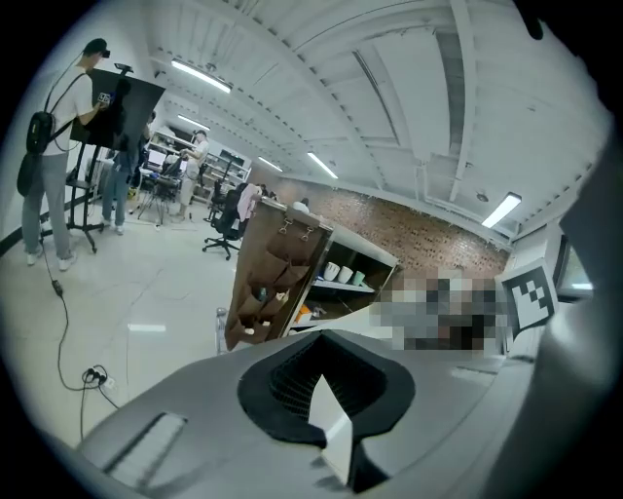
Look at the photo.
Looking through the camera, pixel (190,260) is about 149.1 cm away.
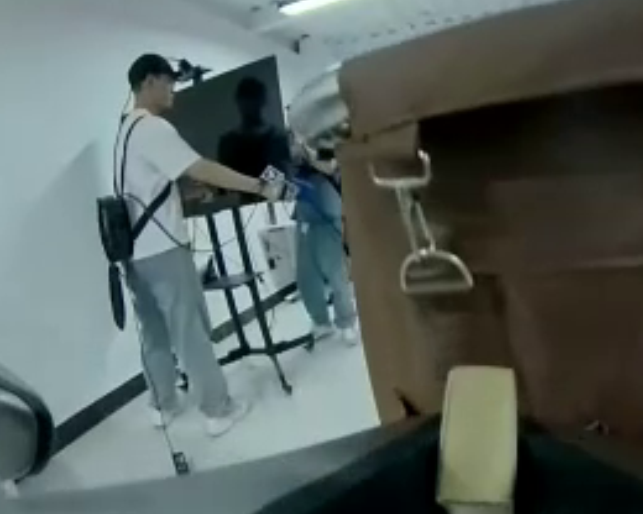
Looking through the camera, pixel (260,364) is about 247.3 cm away.
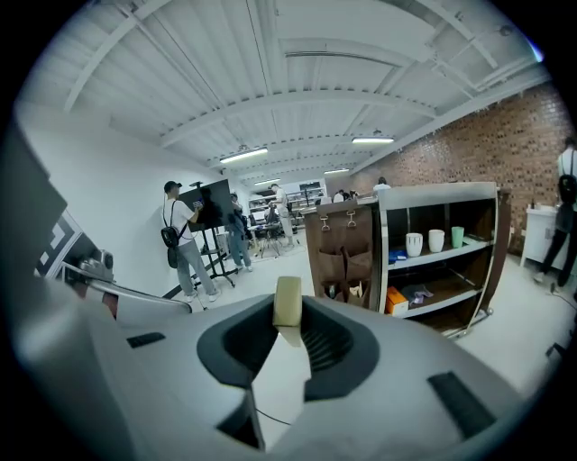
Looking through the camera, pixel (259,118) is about 209.6 cm away.
